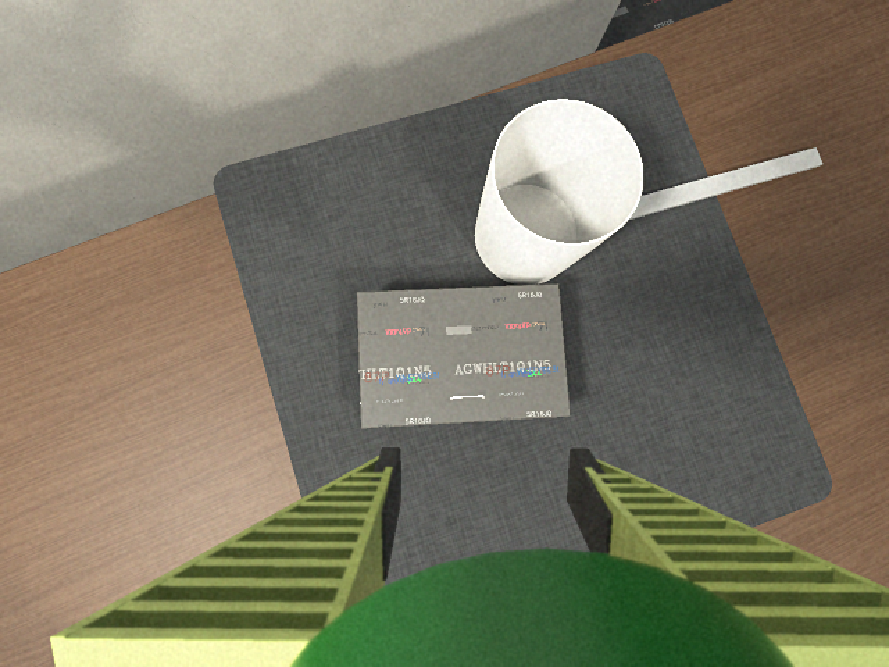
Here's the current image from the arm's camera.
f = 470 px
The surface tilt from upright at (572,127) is 1 degree.
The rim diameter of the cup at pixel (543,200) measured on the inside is 3 inches.
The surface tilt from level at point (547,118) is 89 degrees.
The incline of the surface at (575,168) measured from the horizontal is 88 degrees.
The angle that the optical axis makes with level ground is 82 degrees.
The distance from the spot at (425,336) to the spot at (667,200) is 9 inches.
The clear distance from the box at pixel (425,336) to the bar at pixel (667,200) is 4 inches.
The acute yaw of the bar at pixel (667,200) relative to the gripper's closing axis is 17 degrees.
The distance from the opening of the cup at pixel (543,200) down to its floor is 4 inches.
